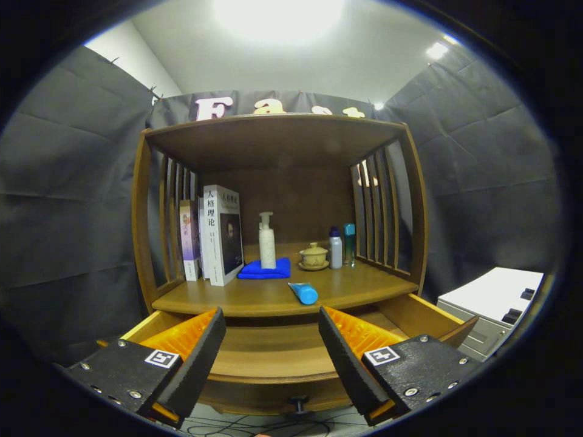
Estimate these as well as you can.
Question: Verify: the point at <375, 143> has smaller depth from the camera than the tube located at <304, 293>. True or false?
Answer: false

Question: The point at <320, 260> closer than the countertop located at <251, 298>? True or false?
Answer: false

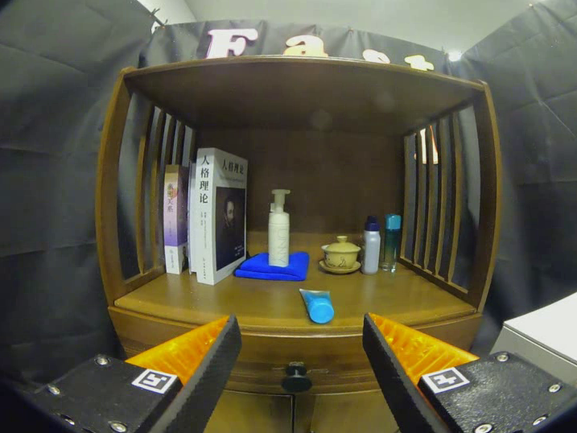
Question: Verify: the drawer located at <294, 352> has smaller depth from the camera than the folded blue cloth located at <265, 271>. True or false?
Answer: true

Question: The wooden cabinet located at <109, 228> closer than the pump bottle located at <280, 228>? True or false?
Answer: true

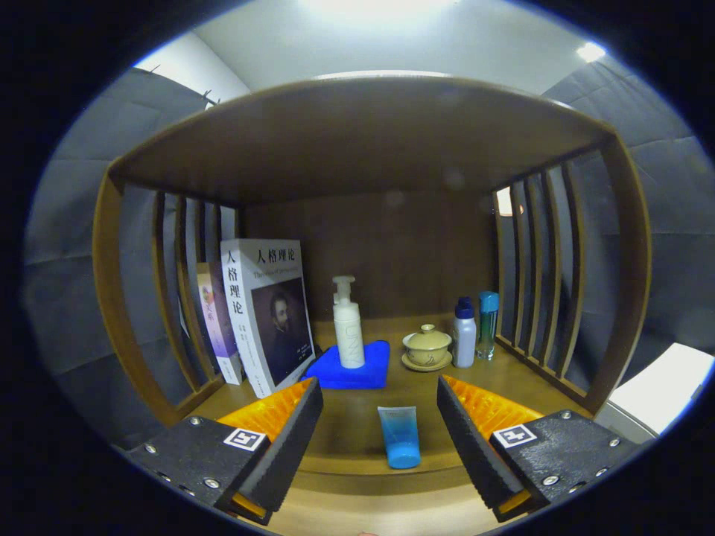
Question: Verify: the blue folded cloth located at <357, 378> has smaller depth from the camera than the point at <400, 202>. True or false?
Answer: true

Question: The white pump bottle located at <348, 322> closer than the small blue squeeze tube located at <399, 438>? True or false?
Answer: false

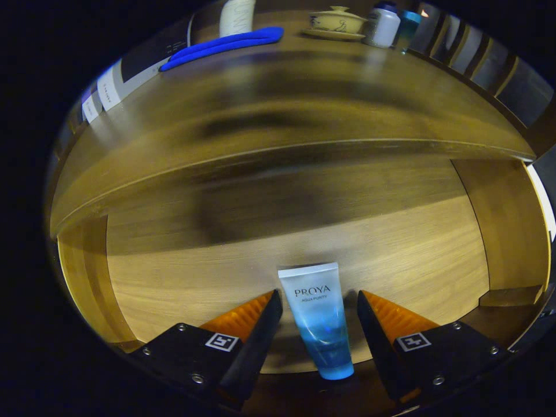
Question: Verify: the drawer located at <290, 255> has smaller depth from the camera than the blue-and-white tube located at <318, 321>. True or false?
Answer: false

